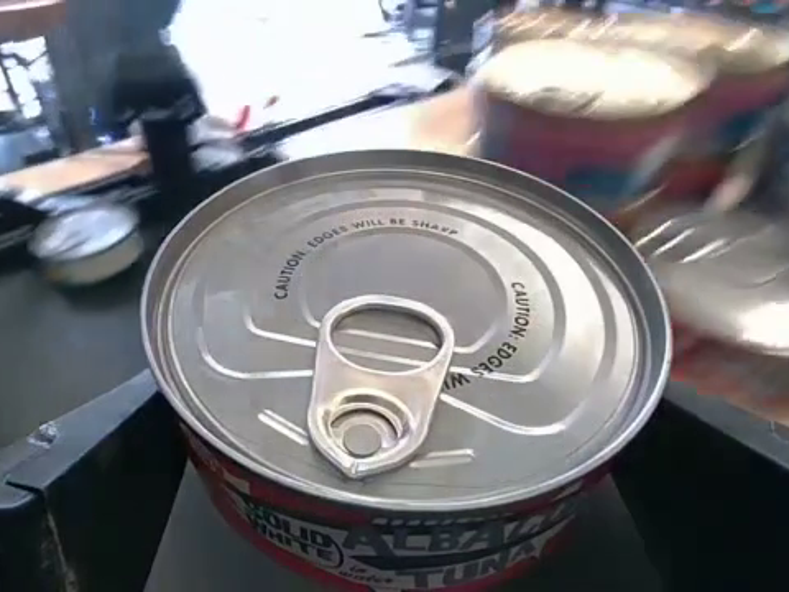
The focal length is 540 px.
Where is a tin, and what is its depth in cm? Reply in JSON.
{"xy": [408, 319], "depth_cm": 9.1}
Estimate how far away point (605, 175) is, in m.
0.21
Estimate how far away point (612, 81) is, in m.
0.22
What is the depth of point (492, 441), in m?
0.08
